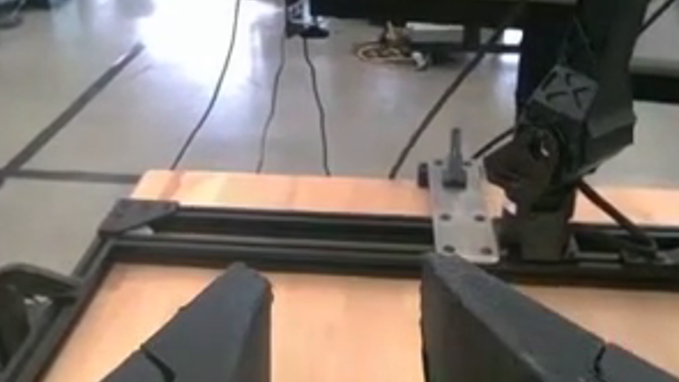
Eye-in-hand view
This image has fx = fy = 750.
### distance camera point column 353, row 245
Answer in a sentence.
That's 0.66 m.

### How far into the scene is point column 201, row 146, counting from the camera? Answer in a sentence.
Its depth is about 2.87 m.

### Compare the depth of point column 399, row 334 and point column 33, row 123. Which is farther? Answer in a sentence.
Point column 33, row 123 is further.

